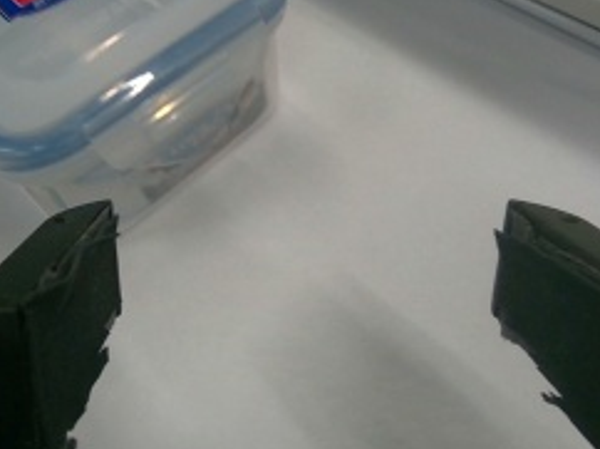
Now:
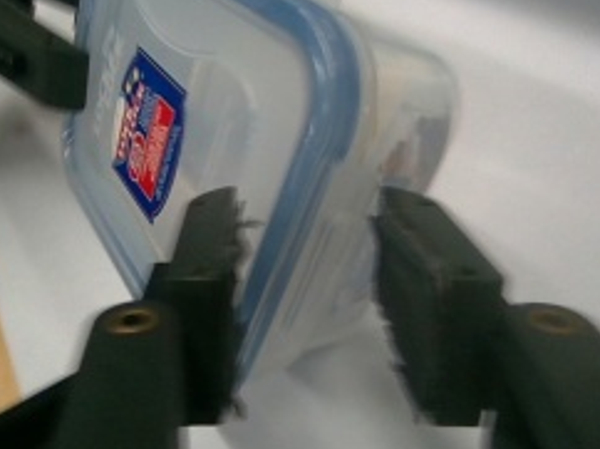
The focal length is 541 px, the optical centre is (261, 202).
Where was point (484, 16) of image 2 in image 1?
out of view
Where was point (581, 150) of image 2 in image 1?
[315, 101]
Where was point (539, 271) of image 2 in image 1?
[267, 195]
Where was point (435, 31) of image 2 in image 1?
out of view
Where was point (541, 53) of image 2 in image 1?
[297, 22]
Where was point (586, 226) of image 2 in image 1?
[309, 161]
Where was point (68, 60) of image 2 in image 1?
moved
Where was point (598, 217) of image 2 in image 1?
[319, 154]
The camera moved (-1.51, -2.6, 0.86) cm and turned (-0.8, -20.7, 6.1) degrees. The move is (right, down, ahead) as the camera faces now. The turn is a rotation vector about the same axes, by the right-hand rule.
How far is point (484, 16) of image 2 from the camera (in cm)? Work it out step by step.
In image 1: out of view, so can't triangulate
Depth by eye ≈ 19.3 cm
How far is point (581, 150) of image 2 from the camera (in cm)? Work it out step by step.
In image 1: (315, 101)
Lens distortion: small
Without the rotation = (315, 101) rotated by (0.8, 20.7, -6.1) degrees = (516, 65)
Shift in y = 65 - 150 = -85 px
Pixels from centre = 65 - 202 = -137 px
Depth = (focal length · move down - pixels from centre · move ahead) / shift = (541 · (-2.6) - (-137) · 0.86) / (-85) = (-1406.6 - (-117.82)) / (-85) = -1288.78 / (-85) = 15.2 cm
